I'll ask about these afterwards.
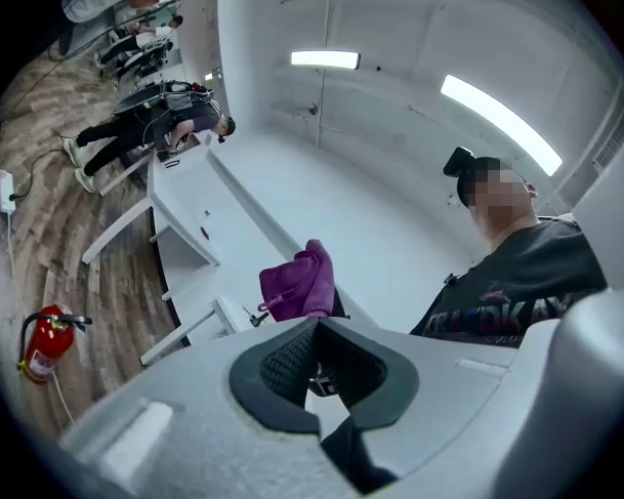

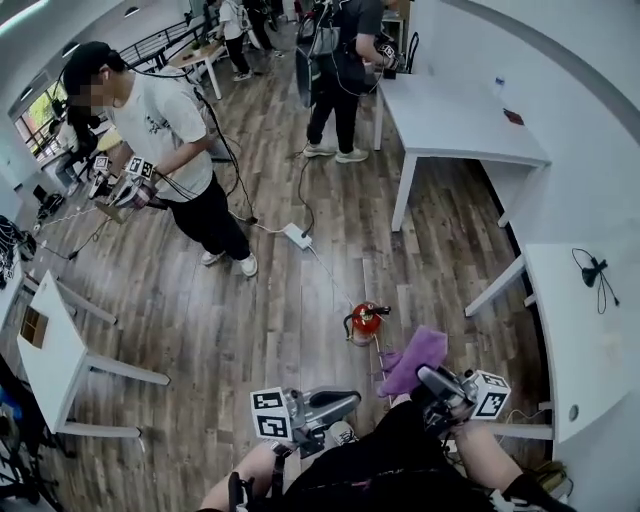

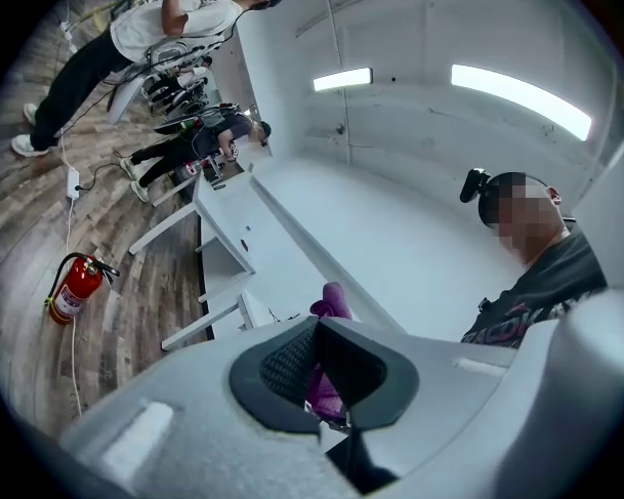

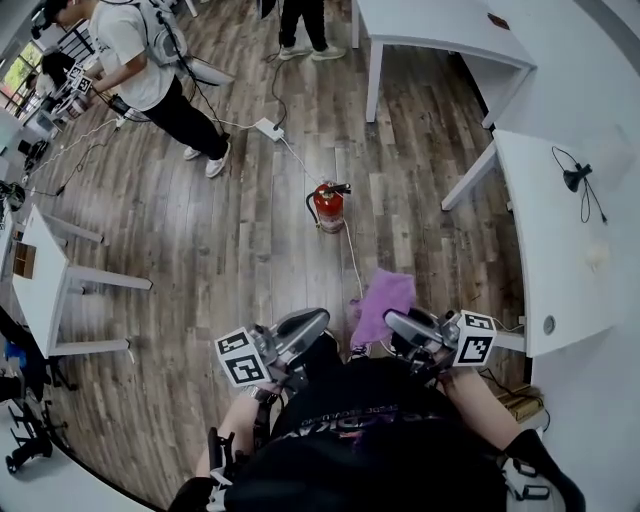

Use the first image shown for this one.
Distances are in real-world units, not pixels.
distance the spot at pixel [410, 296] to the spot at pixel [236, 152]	3.3 m
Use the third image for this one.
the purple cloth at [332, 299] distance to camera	0.2 m
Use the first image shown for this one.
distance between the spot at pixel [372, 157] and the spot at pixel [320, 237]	1.5 m
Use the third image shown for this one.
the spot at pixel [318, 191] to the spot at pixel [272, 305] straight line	1.7 m
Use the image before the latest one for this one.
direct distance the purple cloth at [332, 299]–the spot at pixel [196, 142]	1.8 m
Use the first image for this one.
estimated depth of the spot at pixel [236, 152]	2.3 m
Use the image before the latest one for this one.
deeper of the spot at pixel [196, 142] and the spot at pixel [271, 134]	the spot at pixel [271, 134]
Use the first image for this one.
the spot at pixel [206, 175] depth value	2.2 m
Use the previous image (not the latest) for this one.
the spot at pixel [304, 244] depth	1.8 m
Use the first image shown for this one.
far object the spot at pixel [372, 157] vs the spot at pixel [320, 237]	the spot at pixel [372, 157]
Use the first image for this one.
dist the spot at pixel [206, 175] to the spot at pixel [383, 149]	2.8 m
